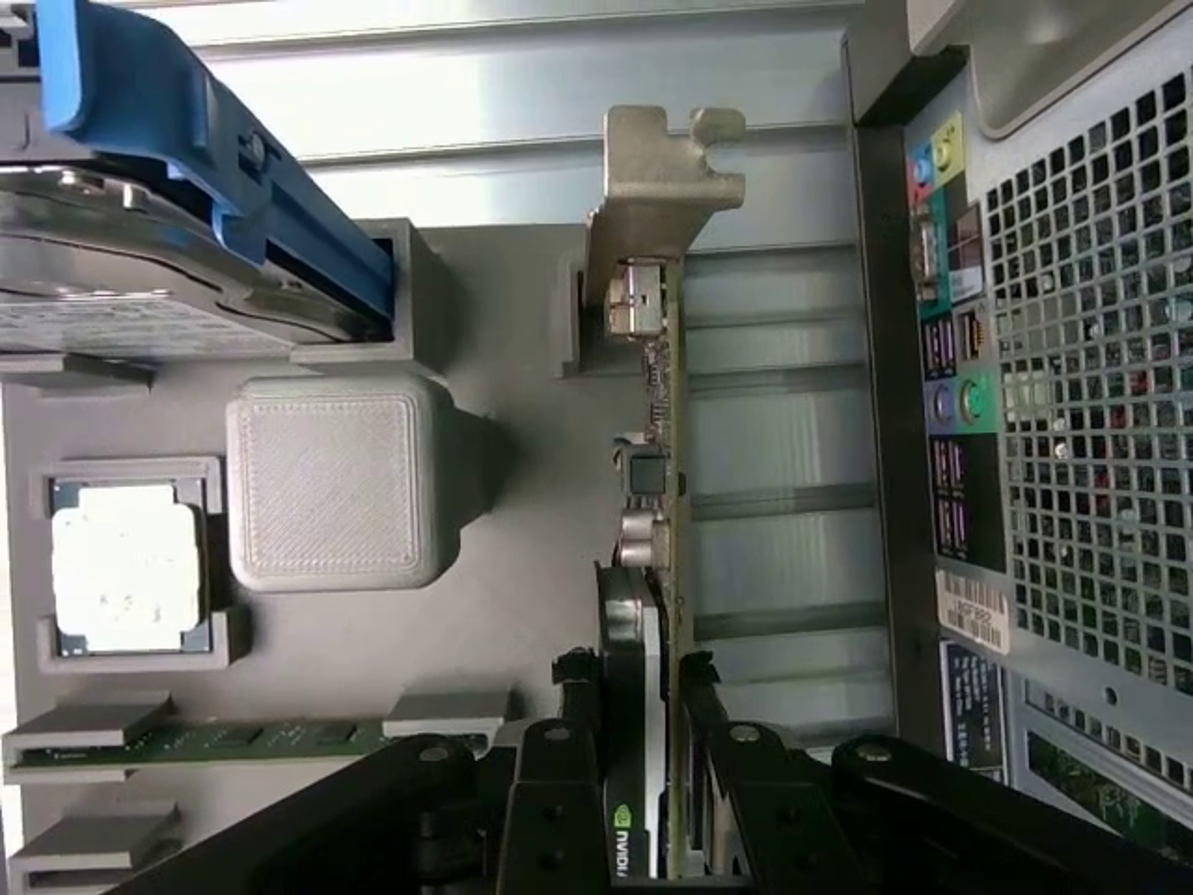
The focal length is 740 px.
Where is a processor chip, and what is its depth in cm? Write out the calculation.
Position in the image: (123, 580)
Edges: (124, 486), (129, 652)
Span in the image = √((129 - 124)² + (652 - 486)²) = 166 px
Physical span ≈ 5.0 cm
Depth = focal length × physical span / span in the image = 740 × 5.0 / 166 = 22.3 cm
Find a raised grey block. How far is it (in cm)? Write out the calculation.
Position in the image: (338, 485)
Edges: (353, 371), (359, 589)
Span in the image = √((359 - 353)² + (589 - 371)²) = 218 px
Physical span ≈ 2.9 cm
Depth = focal length × physical span / span in the image = 740 × 2.9 / 218 = 9.8 cm
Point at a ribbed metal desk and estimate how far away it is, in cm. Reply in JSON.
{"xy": [562, 84], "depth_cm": 23.9}
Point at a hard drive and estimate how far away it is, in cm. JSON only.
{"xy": [170, 308], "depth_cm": 14.2}
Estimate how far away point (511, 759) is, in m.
0.107
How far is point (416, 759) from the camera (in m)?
0.099
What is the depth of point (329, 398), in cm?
9.5
